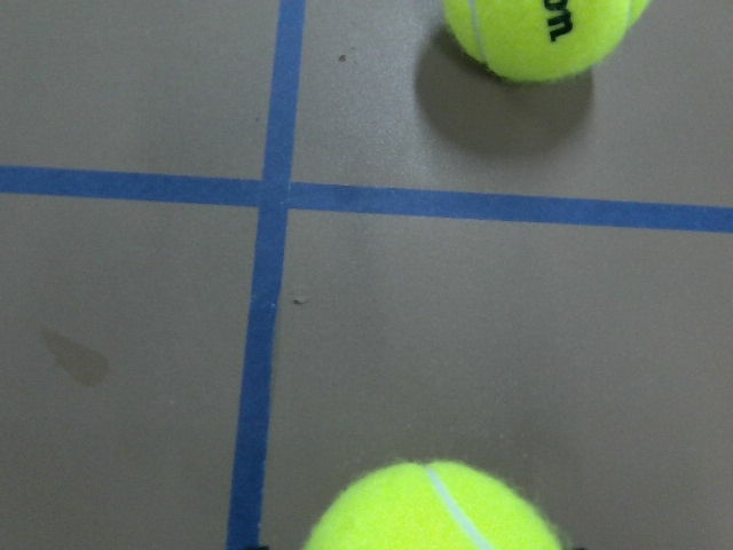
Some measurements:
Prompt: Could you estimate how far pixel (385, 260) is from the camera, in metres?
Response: 0.184

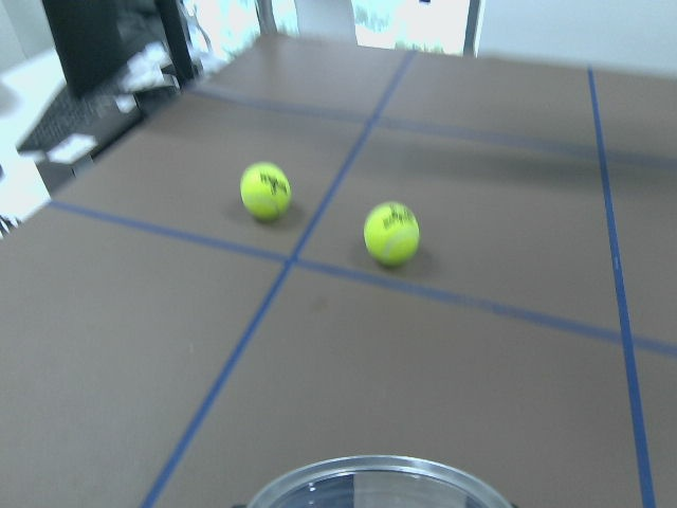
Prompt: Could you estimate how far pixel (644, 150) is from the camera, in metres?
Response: 0.898

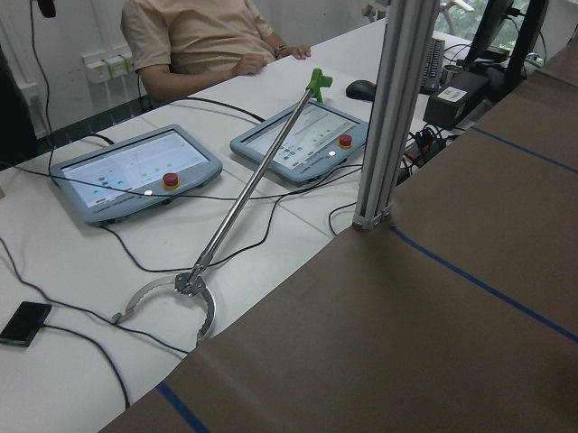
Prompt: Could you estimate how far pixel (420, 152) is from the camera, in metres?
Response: 0.929

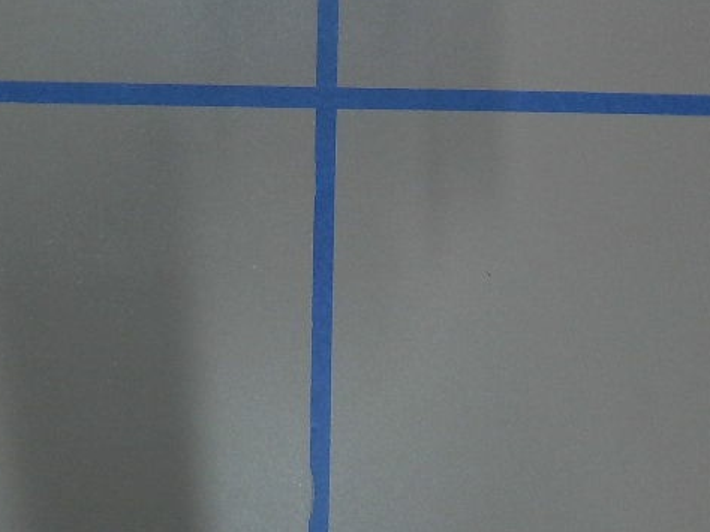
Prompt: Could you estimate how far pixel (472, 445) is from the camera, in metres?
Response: 0.350

